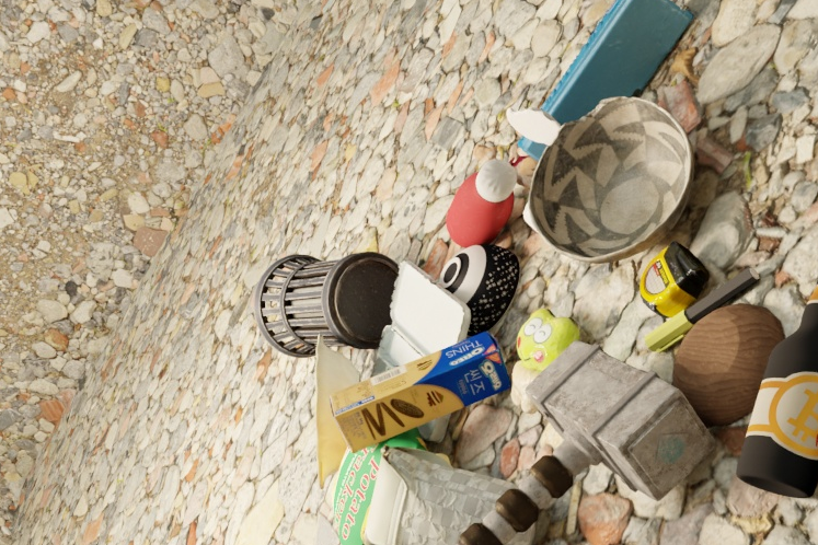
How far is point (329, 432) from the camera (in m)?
1.368
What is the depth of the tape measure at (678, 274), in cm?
96.9
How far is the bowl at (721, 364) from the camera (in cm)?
88.4
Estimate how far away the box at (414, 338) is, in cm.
129.4
